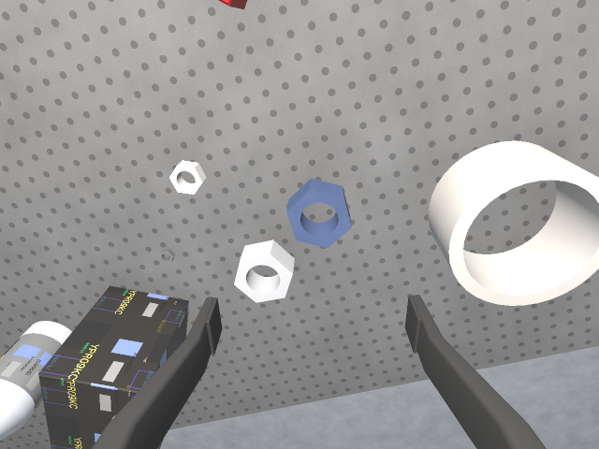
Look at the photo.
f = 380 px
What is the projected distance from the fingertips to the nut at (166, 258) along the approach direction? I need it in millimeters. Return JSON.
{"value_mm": 106}
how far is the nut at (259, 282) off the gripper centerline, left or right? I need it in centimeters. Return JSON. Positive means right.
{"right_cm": -3.8}
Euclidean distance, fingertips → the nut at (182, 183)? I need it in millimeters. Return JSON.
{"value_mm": 136}
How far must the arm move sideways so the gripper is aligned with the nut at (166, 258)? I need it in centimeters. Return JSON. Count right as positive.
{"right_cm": -11.0}
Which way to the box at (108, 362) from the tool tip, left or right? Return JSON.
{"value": "left"}
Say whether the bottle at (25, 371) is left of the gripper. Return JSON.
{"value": true}
